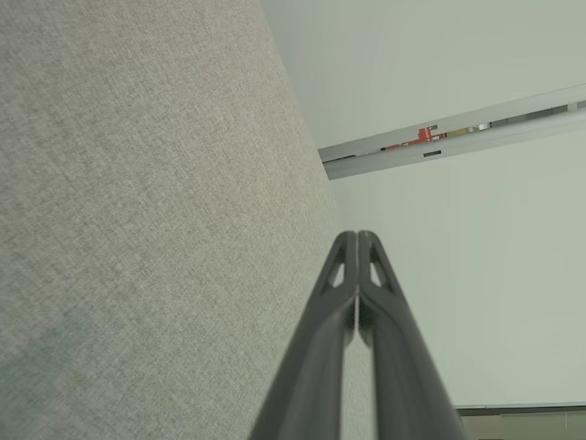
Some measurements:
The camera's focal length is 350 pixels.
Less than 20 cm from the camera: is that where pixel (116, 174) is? yes
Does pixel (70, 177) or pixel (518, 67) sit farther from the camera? pixel (518, 67)
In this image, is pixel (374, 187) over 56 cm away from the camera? yes
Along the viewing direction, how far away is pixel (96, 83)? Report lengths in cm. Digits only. 16.7
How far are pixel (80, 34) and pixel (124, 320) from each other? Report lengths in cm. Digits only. 12.7
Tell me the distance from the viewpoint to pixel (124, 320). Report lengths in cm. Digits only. 16.1
